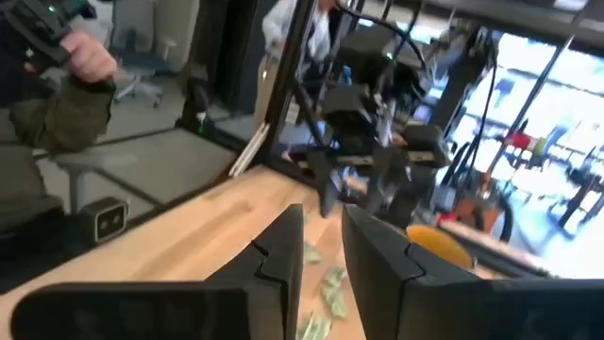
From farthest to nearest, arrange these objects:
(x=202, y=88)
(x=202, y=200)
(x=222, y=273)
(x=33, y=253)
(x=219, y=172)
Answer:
(x=202, y=88), (x=219, y=172), (x=202, y=200), (x=33, y=253), (x=222, y=273)

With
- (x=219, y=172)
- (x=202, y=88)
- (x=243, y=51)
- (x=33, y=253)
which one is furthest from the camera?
(x=243, y=51)

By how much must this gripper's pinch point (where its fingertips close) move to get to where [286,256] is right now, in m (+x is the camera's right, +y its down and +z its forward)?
(-0.014, 0.001, -0.040)

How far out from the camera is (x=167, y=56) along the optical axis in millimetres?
3849

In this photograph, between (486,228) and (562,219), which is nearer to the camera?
(486,228)

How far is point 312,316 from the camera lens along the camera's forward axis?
0.40 meters

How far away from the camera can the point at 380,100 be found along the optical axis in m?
0.35

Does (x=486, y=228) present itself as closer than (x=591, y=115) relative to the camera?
Yes

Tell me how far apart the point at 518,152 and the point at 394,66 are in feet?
13.89

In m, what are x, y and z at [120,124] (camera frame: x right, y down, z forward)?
(-1.667, -0.405, 2.843)

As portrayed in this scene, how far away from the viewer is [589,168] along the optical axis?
11.629 ft

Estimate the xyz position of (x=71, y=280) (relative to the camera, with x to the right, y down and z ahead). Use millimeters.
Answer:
(-256, 126, 342)

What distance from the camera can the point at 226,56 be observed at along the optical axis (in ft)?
11.59

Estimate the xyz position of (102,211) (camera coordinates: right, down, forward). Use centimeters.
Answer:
(-24.7, 5.4, 38.2)

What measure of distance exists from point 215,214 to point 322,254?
0.649ft

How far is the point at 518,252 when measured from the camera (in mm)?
723

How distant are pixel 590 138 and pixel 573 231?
1110 millimetres

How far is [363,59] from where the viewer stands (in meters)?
0.34

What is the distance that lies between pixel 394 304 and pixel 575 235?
15.433 feet

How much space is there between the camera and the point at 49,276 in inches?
13.31

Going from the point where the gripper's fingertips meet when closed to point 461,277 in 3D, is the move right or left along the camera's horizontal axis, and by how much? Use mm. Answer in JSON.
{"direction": "right", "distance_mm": 20}

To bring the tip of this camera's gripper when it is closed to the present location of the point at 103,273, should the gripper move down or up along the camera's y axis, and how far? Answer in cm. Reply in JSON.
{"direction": "down", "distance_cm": 10.7}

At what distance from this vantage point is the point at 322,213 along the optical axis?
34.0cm

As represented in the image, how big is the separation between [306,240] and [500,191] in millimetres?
2665

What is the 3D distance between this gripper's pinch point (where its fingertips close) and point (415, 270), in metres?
0.05

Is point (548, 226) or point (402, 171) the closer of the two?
point (402, 171)

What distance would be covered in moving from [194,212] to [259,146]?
0.865 feet
